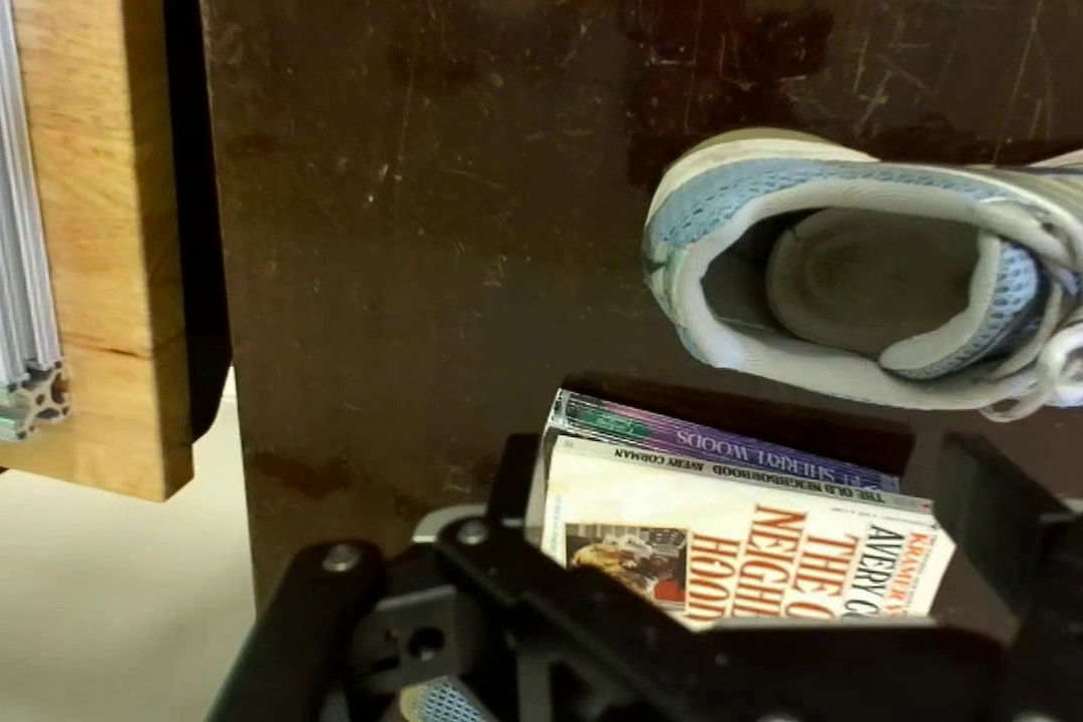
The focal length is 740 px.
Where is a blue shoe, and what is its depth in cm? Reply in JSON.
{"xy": [1006, 292], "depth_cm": 19.6}
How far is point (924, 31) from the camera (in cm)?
27.4
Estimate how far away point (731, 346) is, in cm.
23.8
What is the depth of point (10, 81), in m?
0.34
